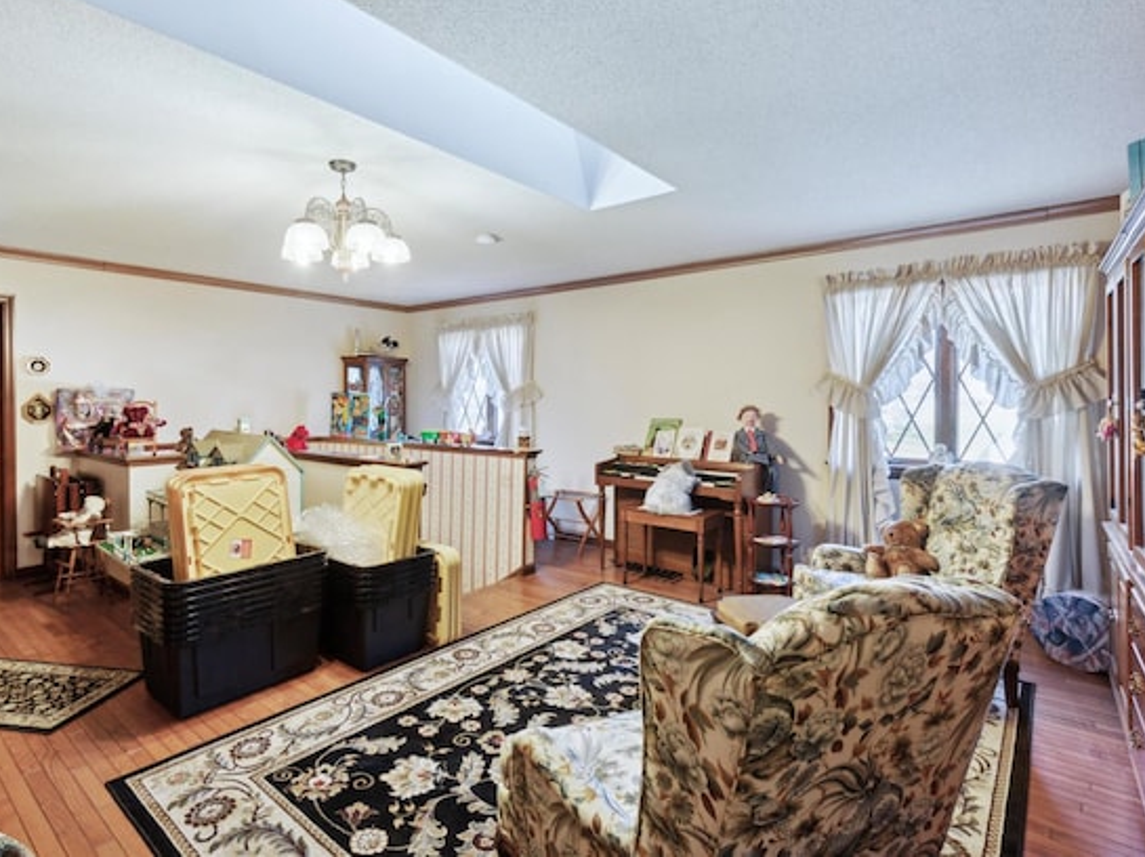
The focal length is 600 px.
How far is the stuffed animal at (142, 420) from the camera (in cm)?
427.0
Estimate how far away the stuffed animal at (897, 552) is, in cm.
255.5
